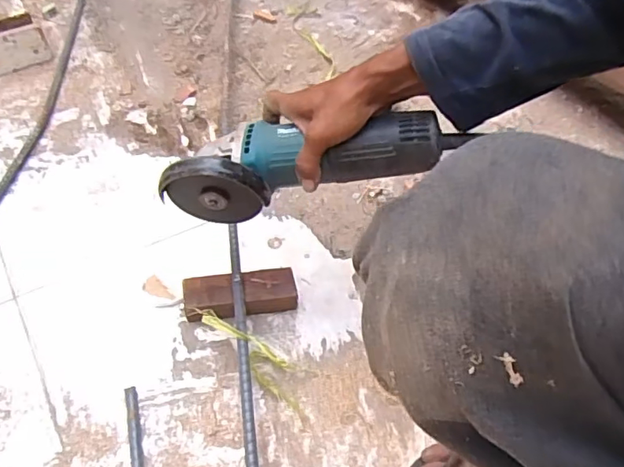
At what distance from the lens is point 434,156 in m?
0.509

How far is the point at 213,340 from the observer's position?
0.601m

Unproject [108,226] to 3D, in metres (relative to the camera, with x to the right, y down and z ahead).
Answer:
(-0.267, -0.009, 0.705)

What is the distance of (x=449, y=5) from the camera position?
116.7 centimetres

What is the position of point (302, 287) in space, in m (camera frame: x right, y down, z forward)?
(-0.012, 0.066, 0.666)

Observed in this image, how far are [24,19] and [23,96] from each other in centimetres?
13.8

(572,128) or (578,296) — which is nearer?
(578,296)

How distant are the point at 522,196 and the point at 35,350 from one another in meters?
0.568

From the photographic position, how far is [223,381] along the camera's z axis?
0.574 m

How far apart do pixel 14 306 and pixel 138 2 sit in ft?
2.408

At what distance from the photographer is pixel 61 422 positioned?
0.535m

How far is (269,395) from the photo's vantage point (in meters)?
0.570

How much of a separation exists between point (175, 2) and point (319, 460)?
0.940 meters

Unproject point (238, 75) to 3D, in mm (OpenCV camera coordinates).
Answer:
(-127, -269, 941)

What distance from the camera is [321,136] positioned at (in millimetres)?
499

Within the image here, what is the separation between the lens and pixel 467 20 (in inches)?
17.80

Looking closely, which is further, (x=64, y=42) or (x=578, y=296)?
(x=64, y=42)

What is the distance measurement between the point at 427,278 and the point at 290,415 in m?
0.397

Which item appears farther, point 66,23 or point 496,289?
point 66,23

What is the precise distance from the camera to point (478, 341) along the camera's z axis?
0.195m

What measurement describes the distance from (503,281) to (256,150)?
0.382 metres

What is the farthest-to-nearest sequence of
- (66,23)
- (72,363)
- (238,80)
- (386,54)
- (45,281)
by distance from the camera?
(66,23) > (238,80) > (45,281) > (72,363) > (386,54)

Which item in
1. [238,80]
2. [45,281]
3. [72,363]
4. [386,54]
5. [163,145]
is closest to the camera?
[386,54]
